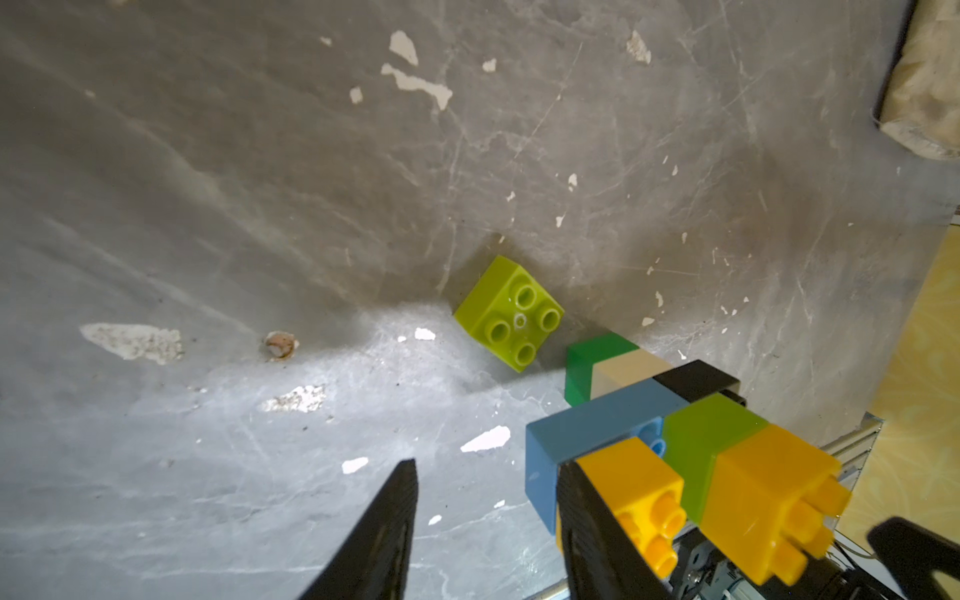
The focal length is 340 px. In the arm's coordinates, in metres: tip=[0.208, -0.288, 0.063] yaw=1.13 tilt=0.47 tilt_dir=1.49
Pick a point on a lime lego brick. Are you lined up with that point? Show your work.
Lime lego brick: at (508, 313)
Where the gripper would land: (425, 380)
Gap right in the picture ≈ 0.029 m
Gap up in the picture ≈ 0.032 m
Picture right, in the arm's axes = (cos(yaw), sin(yaw)) = (cos(1.13), sin(1.13)) = (0.427, 0.904)
Picture up, in the arm's axes = (-sin(yaw), cos(yaw)) = (-0.904, 0.427)
Move = gap right × picture right + gap up × picture up = 0.029 × (0.427, 0.904) + 0.032 × (-0.904, 0.427) = (-0.017, 0.040) m
New position = tip + move = (0.208, -0.288) + (-0.017, 0.040) = (0.191, -0.248) m
Distance to move = √((-0.017)² + 0.040²) = 0.043 m
Lined up (within 0.02 m)? 0.043 ≥ 0.02, so no
